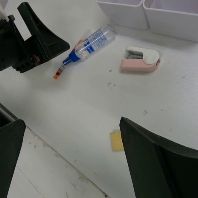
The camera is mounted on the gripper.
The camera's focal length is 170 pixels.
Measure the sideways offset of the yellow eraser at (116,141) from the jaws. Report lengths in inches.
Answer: right: 2.9 in
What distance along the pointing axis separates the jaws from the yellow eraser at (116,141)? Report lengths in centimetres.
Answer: 5.3 cm
